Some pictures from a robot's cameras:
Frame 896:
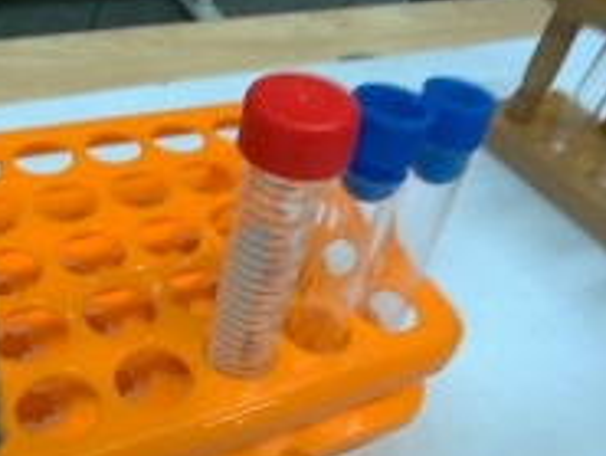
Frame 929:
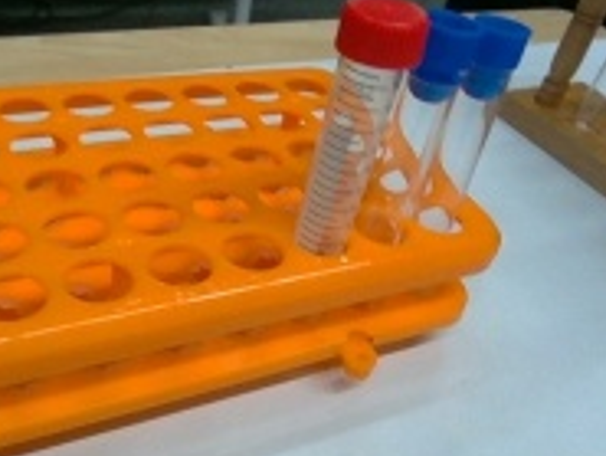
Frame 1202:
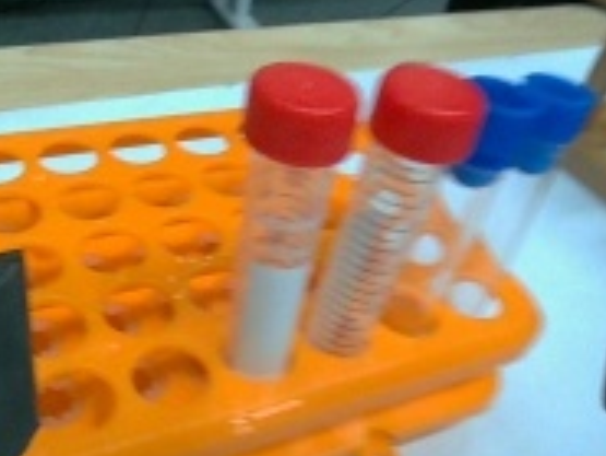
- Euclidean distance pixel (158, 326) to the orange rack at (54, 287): 0.028 m.
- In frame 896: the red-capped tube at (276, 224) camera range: 0.135 m.
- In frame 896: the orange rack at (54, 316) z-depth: 0.170 m.
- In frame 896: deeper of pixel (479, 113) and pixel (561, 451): Pixel (561, 451).
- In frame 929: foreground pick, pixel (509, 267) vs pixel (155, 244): Pixel (155, 244).
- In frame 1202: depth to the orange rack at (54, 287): 0.176 m.
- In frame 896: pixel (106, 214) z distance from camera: 0.201 m.
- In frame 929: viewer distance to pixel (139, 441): 0.202 m.
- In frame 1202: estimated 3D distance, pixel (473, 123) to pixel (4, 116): 0.240 m.
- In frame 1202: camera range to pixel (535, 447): 0.229 m.
